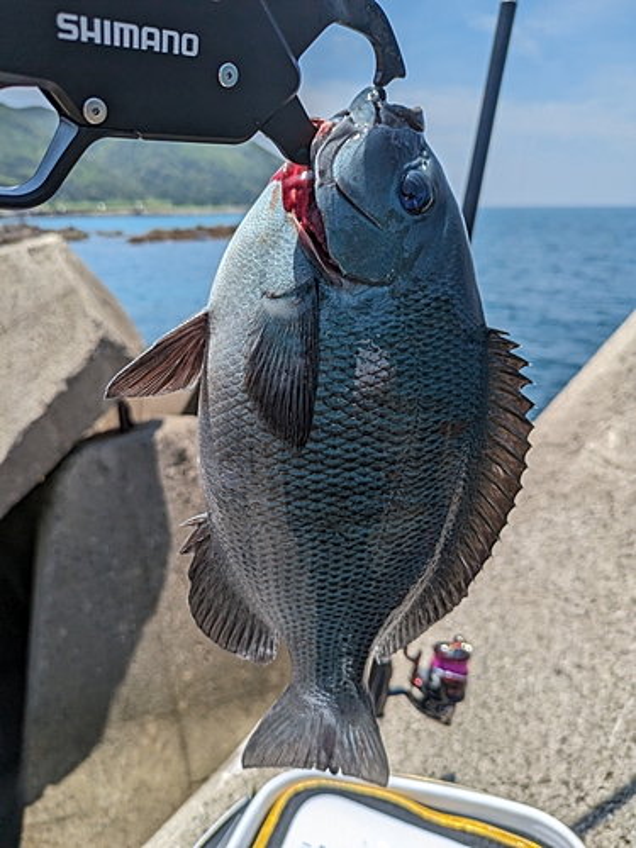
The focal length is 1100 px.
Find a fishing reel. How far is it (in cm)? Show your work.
Location: (428, 680)
Edges: (372, 697), (467, 669)
Span in pixels = sqrt((467 - 372)^2 + (697 - 669)^2) = 99 px
Real span ≈ 11.0 cm
Distance = focal length * real span / span in pixels = 1100 * 11.0 / 99 = 122.2 cm
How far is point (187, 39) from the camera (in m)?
0.583
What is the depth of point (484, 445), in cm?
68.8
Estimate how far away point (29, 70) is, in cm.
54.9
